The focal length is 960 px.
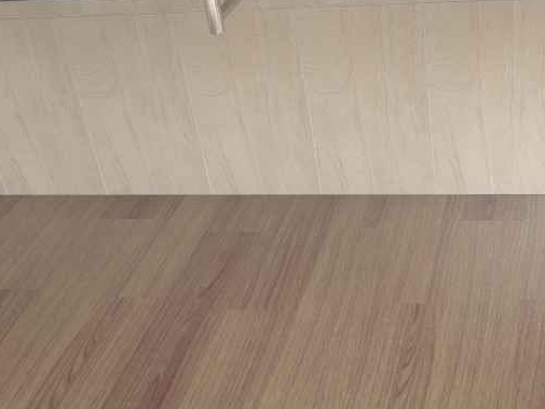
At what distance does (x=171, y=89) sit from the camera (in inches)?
97.9

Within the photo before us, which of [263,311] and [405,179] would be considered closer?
[263,311]

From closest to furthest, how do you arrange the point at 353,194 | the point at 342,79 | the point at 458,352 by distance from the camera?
the point at 458,352, the point at 342,79, the point at 353,194

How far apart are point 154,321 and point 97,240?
0.43 metres

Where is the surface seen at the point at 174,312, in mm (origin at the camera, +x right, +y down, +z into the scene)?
(-218, 242, 2162)

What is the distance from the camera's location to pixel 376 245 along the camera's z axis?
2272 millimetres

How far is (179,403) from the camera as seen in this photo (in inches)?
74.2

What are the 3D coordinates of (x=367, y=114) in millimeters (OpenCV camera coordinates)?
(235, -220, 2376)

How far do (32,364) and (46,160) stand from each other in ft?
2.56

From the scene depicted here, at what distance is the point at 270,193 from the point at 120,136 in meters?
0.42

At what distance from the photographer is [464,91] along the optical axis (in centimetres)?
228

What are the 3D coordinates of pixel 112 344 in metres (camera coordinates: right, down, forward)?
(-0.34, 0.30, 2.09)

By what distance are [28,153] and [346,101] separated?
91 cm

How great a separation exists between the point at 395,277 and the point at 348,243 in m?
0.20

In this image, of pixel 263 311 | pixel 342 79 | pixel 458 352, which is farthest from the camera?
pixel 342 79

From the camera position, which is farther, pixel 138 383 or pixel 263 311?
pixel 263 311

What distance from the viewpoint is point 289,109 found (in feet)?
7.96

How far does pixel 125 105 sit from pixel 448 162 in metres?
0.84

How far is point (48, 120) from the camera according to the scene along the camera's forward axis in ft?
8.64

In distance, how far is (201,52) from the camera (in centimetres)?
241

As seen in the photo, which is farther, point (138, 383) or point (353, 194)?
point (353, 194)

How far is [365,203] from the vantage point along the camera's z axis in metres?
2.46

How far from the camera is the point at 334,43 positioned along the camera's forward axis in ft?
7.57
